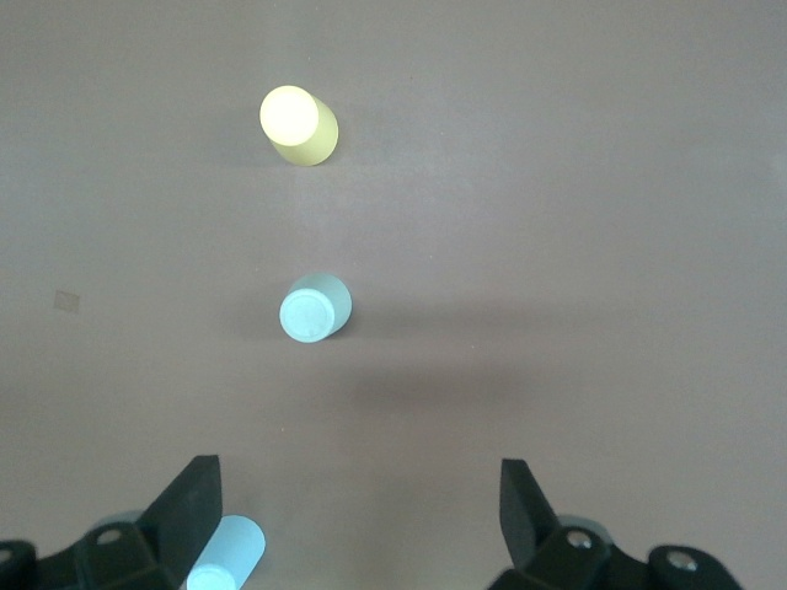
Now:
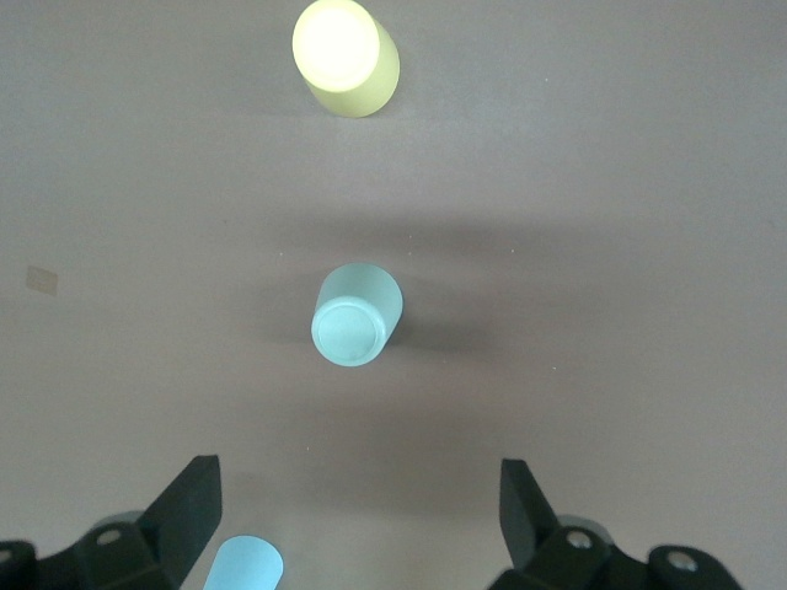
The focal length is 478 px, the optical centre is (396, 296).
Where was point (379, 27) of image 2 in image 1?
[319, 103]
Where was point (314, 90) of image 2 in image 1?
[276, 147]
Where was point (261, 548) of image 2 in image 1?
[245, 527]
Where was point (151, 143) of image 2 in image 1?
[157, 191]
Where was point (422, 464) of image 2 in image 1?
[376, 436]
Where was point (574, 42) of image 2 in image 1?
[458, 107]
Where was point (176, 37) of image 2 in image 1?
[177, 116]
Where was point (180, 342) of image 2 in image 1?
[177, 345]
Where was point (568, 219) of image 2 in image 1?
[469, 230]
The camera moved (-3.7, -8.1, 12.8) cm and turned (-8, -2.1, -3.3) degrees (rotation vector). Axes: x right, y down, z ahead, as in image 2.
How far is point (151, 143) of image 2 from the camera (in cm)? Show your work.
Same point in image 1: (157, 191)
Lens distortion: small
Without the rotation = (157, 191) rotated by (8, 2.1, 3.3) degrees = (177, 107)
Disparity in y = 107 - 143 = -36 px
Pixels from centre = 107 - 296 = -189 px
Depth = (focal length * move down - pixels from centre * move ahead) / disparity = (478 * (-8.1) - (-189) * 12.8) / (-36) = (-3871.8 - (-2419.2)) / (-36) = -1452.6 / (-36) = 40.3 cm
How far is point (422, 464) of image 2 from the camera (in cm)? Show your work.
Same point in image 1: (376, 436)
Lens distortion: small
Without the rotation = (376, 436) rotated by (8, 2.1, 3.3) degrees = (388, 365)
Disparity in y = 365 - 464 = -99 px
Pixels from centre = 365 - 296 = 69 px
Depth = (focal length * move down - pixels from centre * move ahead) / disparity = (478 * (-8.1) - 69 * 12.8) / (-99) = (-3871.8 - 883.2) / (-99) = -4755 / (-99) = 48.0 cm
